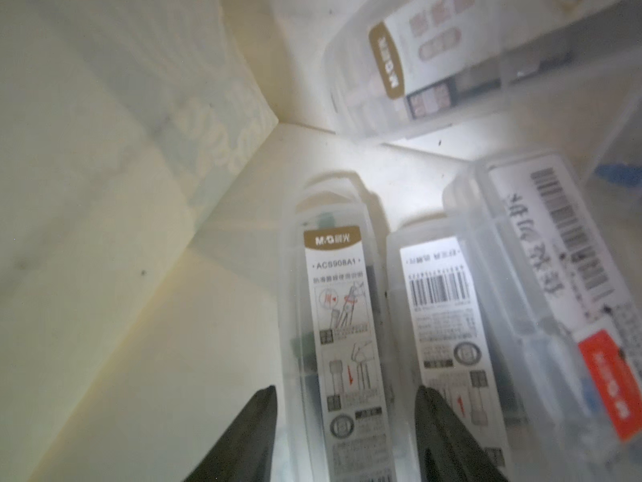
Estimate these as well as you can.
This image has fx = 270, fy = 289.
In camera coordinates, pixel <244, 440> has a depth of 70 millimeters.
In camera coordinates, pixel <429, 431> has a depth of 76 millimeters.
In camera coordinates, pixel <443, 246> has a depth of 102 millimeters.
In camera coordinates, pixel <461, 436> has a depth of 66 millimeters.
In camera coordinates, pixel <439, 280> has a depth of 100 millimeters.
